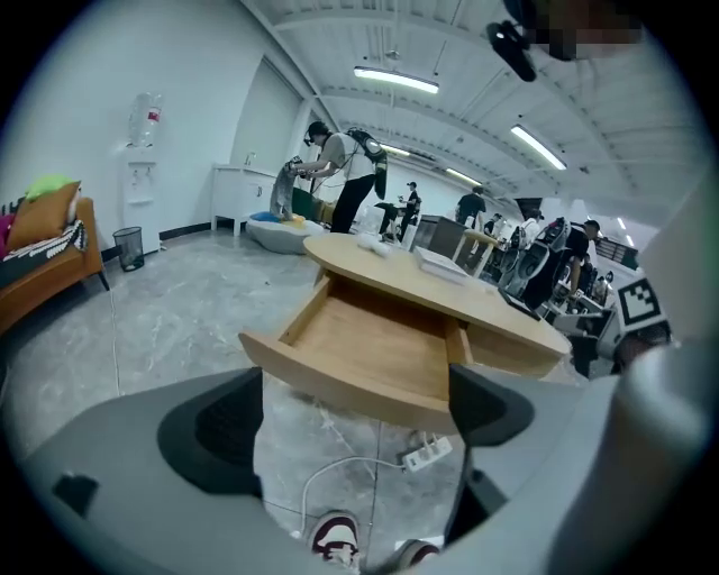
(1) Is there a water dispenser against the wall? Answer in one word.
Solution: Yes
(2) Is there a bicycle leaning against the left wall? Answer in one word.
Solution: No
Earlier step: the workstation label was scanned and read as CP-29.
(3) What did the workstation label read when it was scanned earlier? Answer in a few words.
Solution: It read CP-29
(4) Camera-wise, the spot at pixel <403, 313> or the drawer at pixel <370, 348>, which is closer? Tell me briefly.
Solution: The drawer at pixel <370, 348>, it seems.
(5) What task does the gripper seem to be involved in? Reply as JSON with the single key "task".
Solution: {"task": "opening or closing a table drawer"}
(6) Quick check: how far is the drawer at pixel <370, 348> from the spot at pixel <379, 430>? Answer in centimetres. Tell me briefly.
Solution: Roughly 35.9 cm in a straight line.
